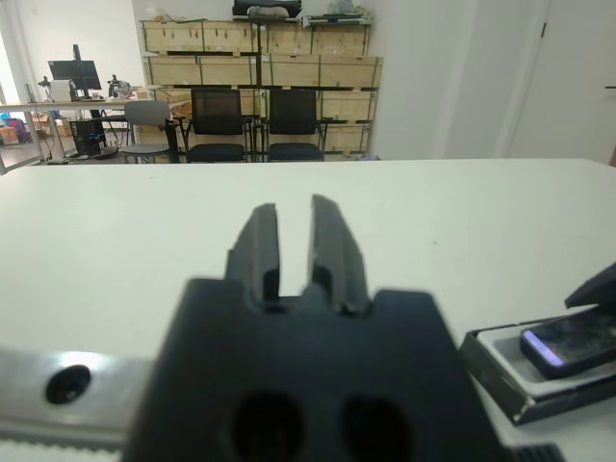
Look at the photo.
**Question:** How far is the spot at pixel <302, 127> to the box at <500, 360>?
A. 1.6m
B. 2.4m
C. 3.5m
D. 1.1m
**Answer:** B

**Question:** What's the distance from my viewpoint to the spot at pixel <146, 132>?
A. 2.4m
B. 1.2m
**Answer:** A

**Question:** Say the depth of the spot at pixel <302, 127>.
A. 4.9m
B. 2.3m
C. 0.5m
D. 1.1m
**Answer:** B

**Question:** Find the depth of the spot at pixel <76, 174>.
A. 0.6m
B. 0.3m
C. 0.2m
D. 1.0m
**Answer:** A

